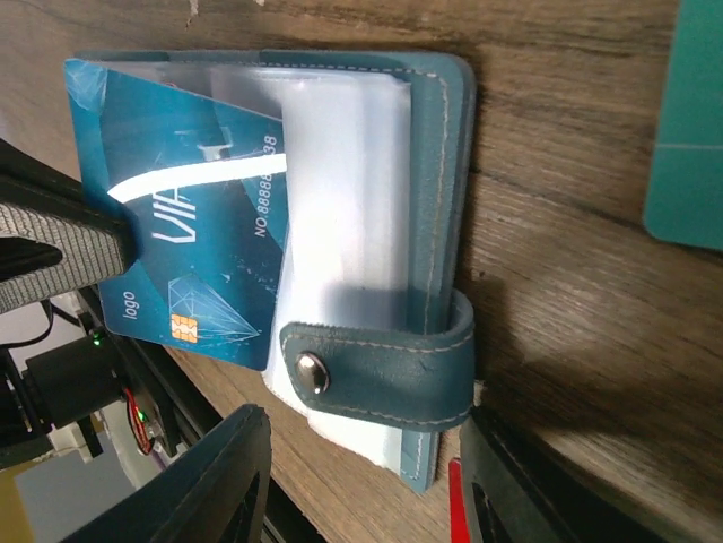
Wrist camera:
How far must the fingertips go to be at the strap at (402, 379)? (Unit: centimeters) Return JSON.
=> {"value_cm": 2.1}
